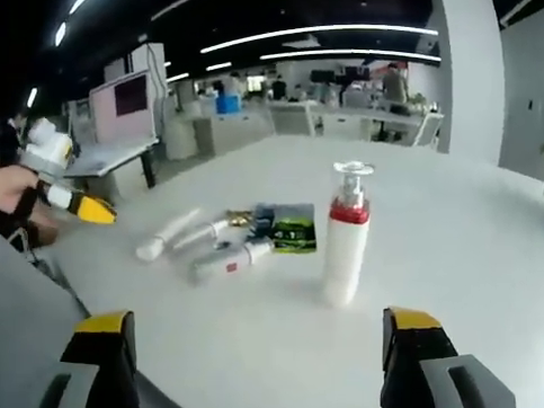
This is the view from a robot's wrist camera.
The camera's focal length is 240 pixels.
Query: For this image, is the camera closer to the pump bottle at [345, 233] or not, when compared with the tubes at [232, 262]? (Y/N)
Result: Y
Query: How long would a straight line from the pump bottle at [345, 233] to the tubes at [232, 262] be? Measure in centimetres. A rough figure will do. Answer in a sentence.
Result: I get 17 centimeters.
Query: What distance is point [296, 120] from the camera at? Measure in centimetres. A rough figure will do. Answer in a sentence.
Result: It's 204 centimeters away.
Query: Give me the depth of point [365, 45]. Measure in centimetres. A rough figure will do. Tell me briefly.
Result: Somewhere near 403 centimeters.
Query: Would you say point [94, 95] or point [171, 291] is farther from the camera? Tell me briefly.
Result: point [94, 95]
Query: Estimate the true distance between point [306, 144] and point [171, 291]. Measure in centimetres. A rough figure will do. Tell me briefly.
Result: Looks like 88 centimeters.
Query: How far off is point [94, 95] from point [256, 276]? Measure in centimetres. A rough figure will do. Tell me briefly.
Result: Roughly 91 centimeters.
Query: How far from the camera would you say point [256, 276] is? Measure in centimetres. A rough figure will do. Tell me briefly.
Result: Somewhere near 32 centimeters.
